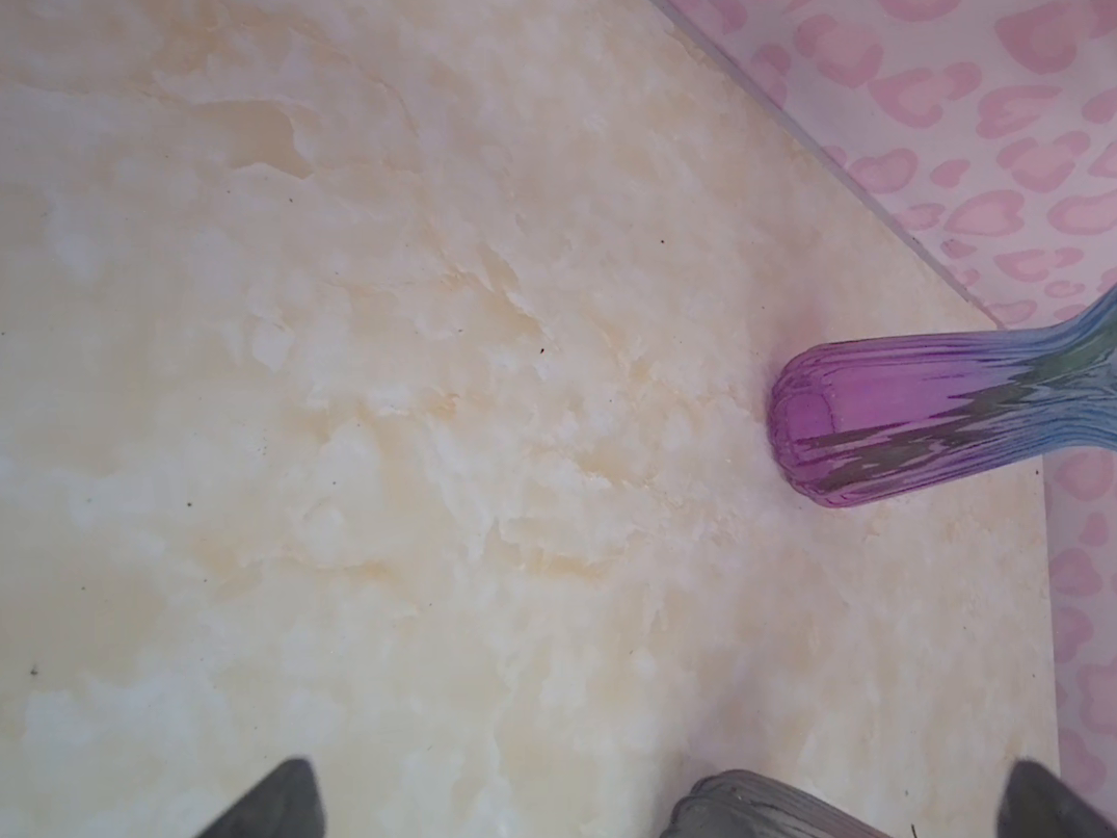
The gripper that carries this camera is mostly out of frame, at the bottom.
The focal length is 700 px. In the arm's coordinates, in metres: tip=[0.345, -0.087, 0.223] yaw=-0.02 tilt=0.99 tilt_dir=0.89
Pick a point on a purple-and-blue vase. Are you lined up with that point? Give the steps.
Purple-and-blue vase: at (956, 416)
Spot straight below the gripper: (223, 683)
Offset right in the picture ~ 0.331 m
Offset up in the picture ~ 0.120 m
Picture right, in the arm's axes = (cos(yaw), sin(yaw)) = (cos(-0.02), sin(-0.02)) = (1.000, -0.020)
Picture up, in the arm's axes = (-sin(yaw), cos(yaw)) = (0.020, 1.000)
Move = offset right * picture right + offset up * picture up = 0.331 * (1.000, -0.020) + 0.120 * (0.020, 1.000) = (0.333, 0.113) m
Target = tip + move = (0.345, -0.087) + (0.333, 0.113) = (0.678, 0.026) m
Distance to move = sqrt(0.333**2 + 0.113**2) = 0.352 m
Lined up (within 0.02 m)? 0.352 >= 0.02, so no
